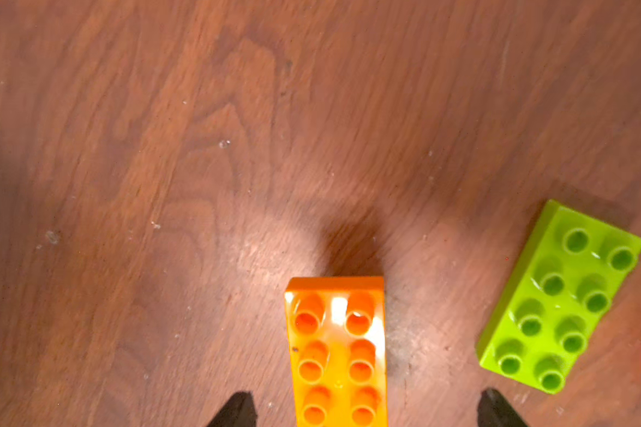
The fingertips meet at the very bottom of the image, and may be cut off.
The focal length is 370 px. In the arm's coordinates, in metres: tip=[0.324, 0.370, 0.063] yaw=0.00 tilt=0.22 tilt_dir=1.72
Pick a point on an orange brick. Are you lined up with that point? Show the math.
Orange brick: at (338, 371)
Going straight down, the gripper lands at: (376, 361)
Gap right in the image ≈ -0.012 m
Gap up in the image ≈ -0.006 m
Image right, in the arm's axes = (cos(yaw), sin(yaw)) = (cos(0.00), sin(0.00)) = (1.000, 0.000)
Image up, in the arm's axes = (-sin(yaw), cos(yaw)) = (0.000, 1.000)
Move = gap right × image right + gap up × image up = -0.012 × (1.000, 0.000) + (-0.006) × (0.000, 1.000) = (-0.012, -0.006) m
Goal = tip + move = (0.324, 0.370) + (-0.012, -0.006) = (0.312, 0.364) m
Distance to move = √((-0.012)² + (-0.006)²) = 0.013 m
Lined up (within 0.02 m)? 0.013 < 0.02, so yes
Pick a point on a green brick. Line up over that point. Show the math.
Green brick: at (560, 298)
Going straight down, the gripper lands at: (376, 361)
Gap right in the image ≈ 0.065 m
Gap up in the image ≈ 0.012 m
Image right, in the arm's axes = (cos(yaw), sin(yaw)) = (cos(0.00), sin(0.00)) = (1.000, 0.000)
Image up, in the arm's axes = (-sin(yaw), cos(yaw)) = (0.000, 1.000)
Move = gap right × image right + gap up × image up = 0.065 × (1.000, 0.000) + 0.012 × (0.000, 1.000) = (0.065, 0.012) m
Goal = tip + move = (0.324, 0.370) + (0.065, 0.012) = (0.389, 0.382) m
Distance to move = √(0.065² + 0.012²) = 0.066 m
Lined up before moving (within 0.02 m)? 0.066 ≥ 0.02, so no
